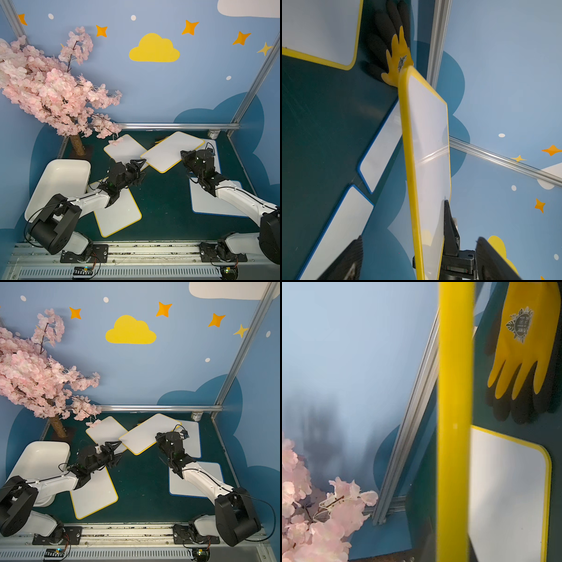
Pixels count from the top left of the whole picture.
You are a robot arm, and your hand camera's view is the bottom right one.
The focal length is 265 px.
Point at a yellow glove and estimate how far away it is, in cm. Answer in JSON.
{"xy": [523, 327], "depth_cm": 32.4}
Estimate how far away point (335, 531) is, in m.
0.404
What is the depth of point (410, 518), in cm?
76.9
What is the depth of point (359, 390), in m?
0.554
